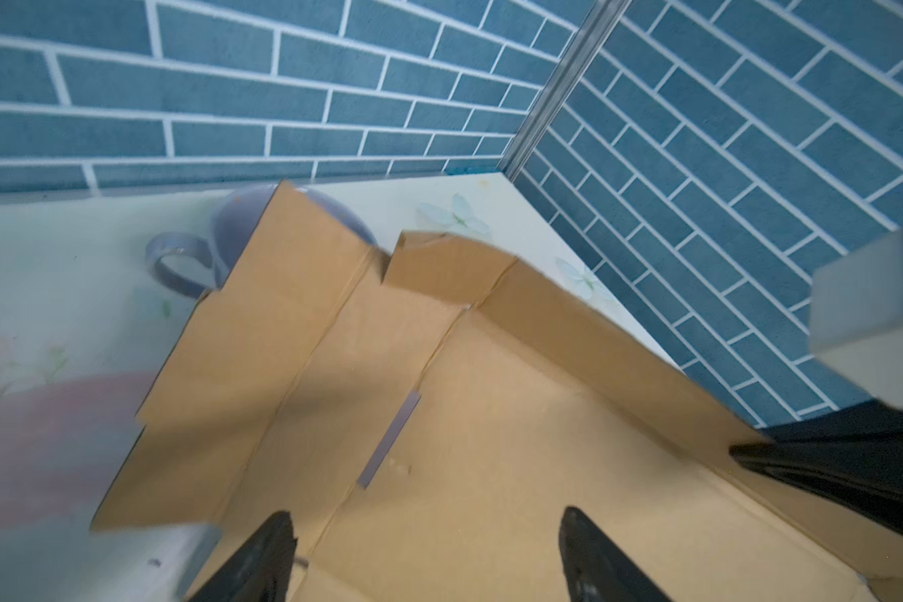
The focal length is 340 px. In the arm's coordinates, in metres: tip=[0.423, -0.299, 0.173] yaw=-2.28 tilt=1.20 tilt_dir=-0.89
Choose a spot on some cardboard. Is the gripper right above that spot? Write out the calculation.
Cardboard: at (554, 418)
Going straight down, the gripper lands at: (327, 569)
Error right in the picture ~ 0.096 m
Error up in the picture ~ 0.059 m
Picture right, in the arm's axes = (cos(yaw), sin(yaw)) = (cos(-2.28), sin(-2.28)) = (-0.651, -0.759)
Picture up, in the arm's axes = (-sin(yaw), cos(yaw)) = (0.759, -0.651)
Move = error right * picture right + error up * picture up = 0.096 * (-0.651, -0.759) + 0.059 * (0.759, -0.651) = (-0.018, -0.111) m
New position = tip + move = (0.423, -0.299) + (-0.018, -0.111) = (0.405, -0.410) m
Distance to move = sqrt((-0.018)**2 + (-0.111)**2) = 0.112 m
Lined up (within 0.02 m)? 0.112 >= 0.02, so no
